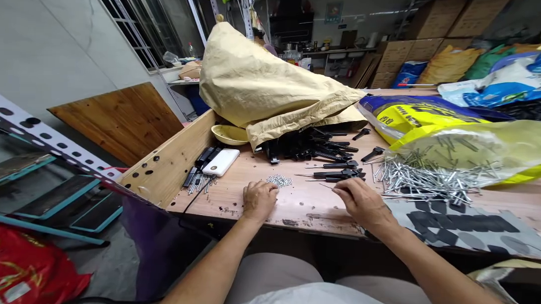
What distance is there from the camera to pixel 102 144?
2.902ft

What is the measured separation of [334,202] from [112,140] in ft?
4.15

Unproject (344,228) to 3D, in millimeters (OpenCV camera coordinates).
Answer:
(162, 220, 371)

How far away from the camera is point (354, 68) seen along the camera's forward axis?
2.96 m

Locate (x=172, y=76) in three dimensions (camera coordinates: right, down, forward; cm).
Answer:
(-107.8, -109.8, 158.7)

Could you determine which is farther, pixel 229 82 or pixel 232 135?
pixel 232 135

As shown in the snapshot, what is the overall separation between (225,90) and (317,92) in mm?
305

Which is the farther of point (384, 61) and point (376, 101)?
point (384, 61)

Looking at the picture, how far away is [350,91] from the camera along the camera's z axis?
450 millimetres

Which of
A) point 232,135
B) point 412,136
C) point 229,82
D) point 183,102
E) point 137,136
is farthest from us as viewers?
point 183,102

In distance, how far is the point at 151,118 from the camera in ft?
3.81

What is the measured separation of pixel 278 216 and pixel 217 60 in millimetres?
677

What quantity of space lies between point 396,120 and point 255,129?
484mm

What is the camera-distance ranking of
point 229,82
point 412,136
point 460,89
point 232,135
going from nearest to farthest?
point 412,136, point 229,82, point 232,135, point 460,89

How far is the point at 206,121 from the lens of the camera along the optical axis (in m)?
0.56

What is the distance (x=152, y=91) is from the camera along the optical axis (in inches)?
43.60

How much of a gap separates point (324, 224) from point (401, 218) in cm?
17.5

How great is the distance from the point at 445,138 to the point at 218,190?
0.85 m

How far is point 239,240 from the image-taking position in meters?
0.32

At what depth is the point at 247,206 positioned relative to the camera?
1.245ft

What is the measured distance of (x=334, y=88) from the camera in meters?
0.43

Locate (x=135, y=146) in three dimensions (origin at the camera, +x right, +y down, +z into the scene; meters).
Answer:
(-0.939, -0.056, 1.055)
